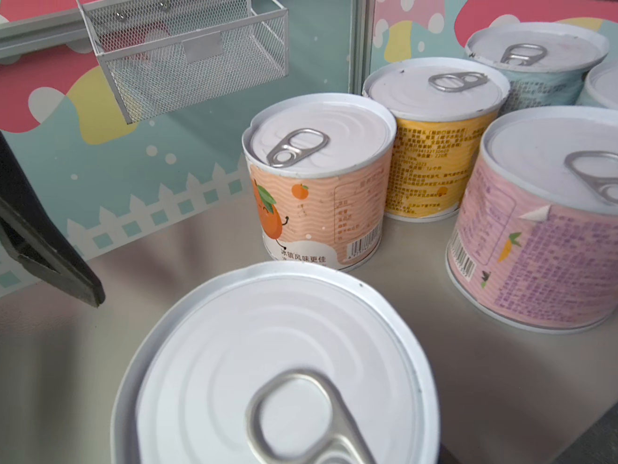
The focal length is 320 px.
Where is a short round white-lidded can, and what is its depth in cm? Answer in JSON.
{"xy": [276, 424], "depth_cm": 6.8}
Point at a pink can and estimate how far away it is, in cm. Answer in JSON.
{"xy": [592, 186], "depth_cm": 10.8}
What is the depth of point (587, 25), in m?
0.367
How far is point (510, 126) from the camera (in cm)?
14.2
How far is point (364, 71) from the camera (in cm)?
69.1
